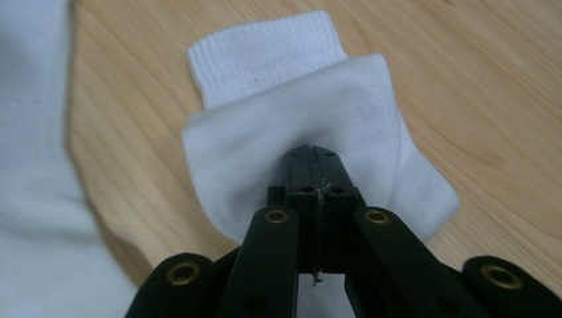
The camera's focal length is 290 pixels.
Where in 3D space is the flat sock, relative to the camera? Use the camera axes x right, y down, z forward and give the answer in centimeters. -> -9.1, 0.2, 10.5
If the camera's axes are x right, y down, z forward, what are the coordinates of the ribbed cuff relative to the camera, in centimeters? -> -0.6, -4.1, 11.6
